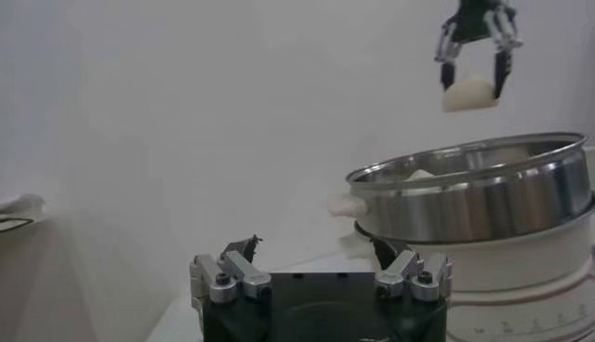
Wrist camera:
<question>whats closer to the camera pixel (211, 240) or pixel (505, 176)</question>
<answer>pixel (505, 176)</answer>
<question>distance from pixel (344, 117) to pixel (394, 130)? [centimeters] Just the number.</question>
<answer>13.0</answer>
<question>Please report the distance between the lens and pixel (394, 130). [centimeters] Just the number.</question>
<answer>74.2</answer>
